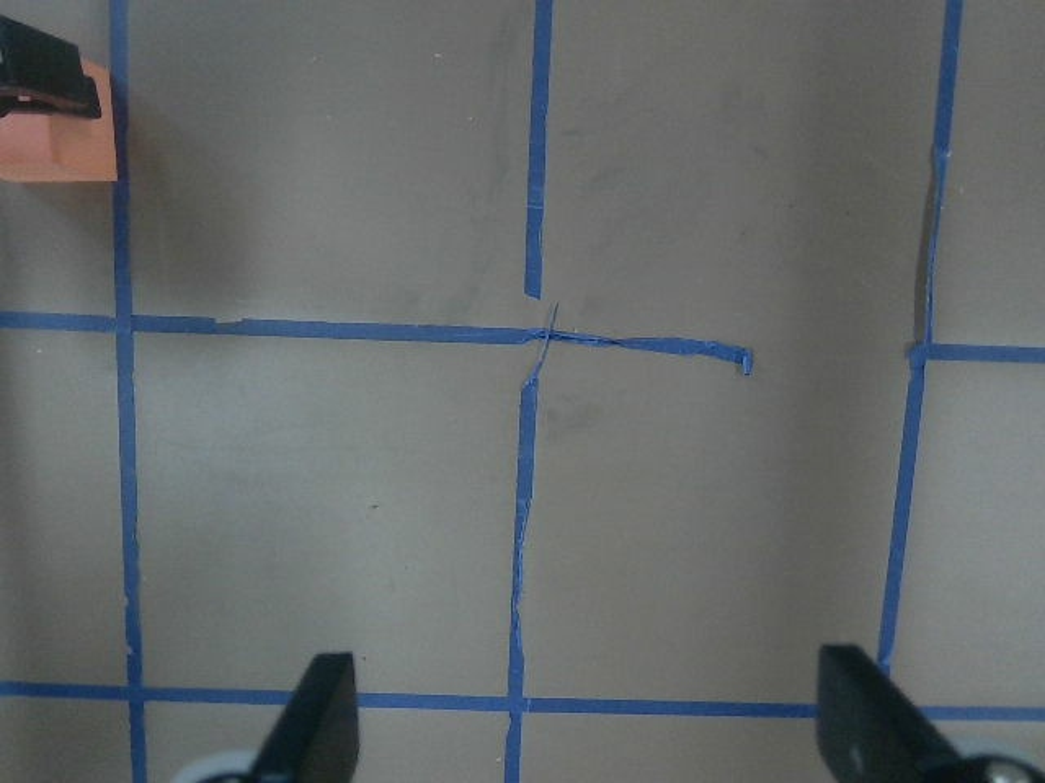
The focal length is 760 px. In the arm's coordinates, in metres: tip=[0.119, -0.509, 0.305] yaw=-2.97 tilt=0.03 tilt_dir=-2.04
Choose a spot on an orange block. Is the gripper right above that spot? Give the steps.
Orange block: pixel (44, 147)
Going straight down, the gripper lands at: (539, 449)
Error right in the picture ≈ -0.250 m
Error up in the picture ≈ 0.171 m
Picture right, in the arm's axes = (cos(yaw), sin(yaw)) = (cos(-2.97), sin(-2.97)) = (-0.985, -0.171)
Picture up, in the arm's axes = (-sin(yaw), cos(yaw)) = (0.171, -0.985)
Move = error right × picture right + error up × picture up = -0.250 × (-0.985, -0.171) + 0.171 × (0.171, -0.985) = (0.275, -0.126) m
Target = tip + move = (0.119, -0.509) + (0.275, -0.126) = (0.394, -0.635) m
Length of the move = √(0.275² + (-0.126)²) = 0.302 m
Lined up (within 0.02 m)? 0.302 ≥ 0.02, so no
